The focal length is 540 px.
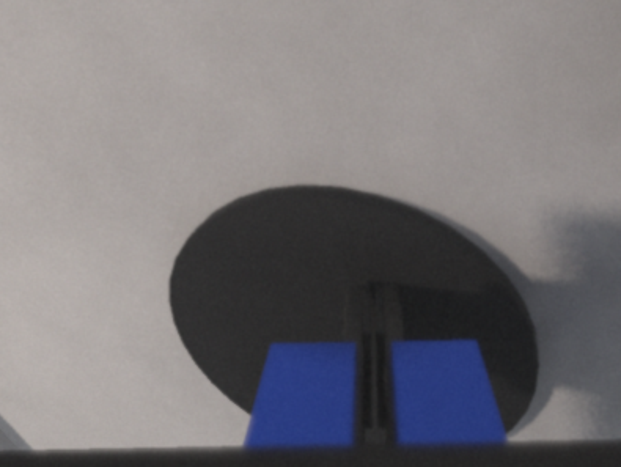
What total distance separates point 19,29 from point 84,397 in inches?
4.88

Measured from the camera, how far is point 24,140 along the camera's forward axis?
0.124m

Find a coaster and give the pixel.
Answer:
(305,271)

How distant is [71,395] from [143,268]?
0.079 meters

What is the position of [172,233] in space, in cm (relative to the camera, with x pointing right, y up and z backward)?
(-3.1, 0.0, -12.6)

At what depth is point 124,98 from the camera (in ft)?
0.353

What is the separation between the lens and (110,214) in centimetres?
12.9

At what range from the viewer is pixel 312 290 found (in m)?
0.116

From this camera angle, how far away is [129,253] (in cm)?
13.5

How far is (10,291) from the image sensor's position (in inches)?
6.38

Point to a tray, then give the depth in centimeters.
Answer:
[396, 58], 8.4 centimeters

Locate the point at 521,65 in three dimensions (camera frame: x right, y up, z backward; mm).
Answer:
(32, 26, -78)

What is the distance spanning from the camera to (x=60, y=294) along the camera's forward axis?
15.5 cm

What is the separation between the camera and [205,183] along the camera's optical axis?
114mm
